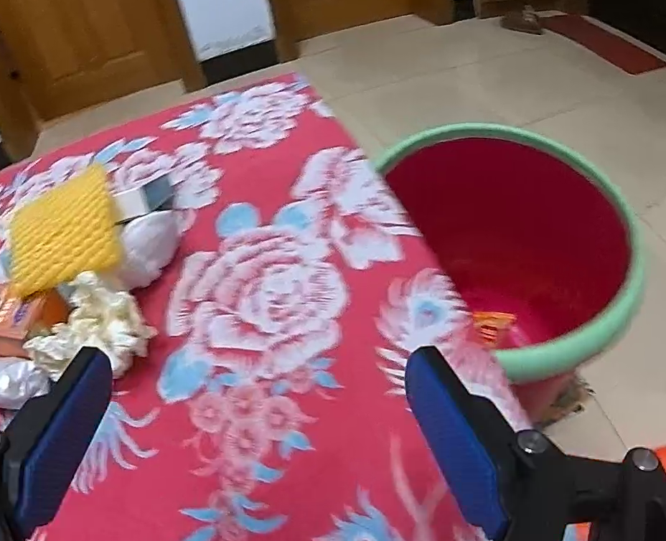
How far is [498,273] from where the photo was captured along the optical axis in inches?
19.40

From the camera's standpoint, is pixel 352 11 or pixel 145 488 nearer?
pixel 145 488

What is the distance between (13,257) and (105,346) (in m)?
0.09

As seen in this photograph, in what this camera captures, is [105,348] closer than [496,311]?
Yes

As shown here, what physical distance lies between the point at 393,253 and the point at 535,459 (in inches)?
8.29

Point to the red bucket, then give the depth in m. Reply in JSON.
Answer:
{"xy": [613, 311], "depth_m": 0.234}

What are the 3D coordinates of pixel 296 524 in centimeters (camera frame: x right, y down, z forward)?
(-1.2, 11.5, 17.6)

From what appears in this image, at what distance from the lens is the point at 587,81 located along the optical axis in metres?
1.51

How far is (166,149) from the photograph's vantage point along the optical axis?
40.0 cm

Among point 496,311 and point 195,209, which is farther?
point 496,311

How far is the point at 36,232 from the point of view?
0.757ft

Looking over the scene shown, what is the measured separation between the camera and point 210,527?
175 mm

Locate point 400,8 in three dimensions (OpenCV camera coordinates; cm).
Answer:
(42.5, -141.7, 210.8)

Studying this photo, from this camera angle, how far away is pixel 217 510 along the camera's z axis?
181mm

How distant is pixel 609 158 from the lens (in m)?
1.17

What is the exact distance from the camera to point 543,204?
0.39 m

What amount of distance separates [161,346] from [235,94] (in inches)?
13.00

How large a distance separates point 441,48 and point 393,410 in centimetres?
196.5
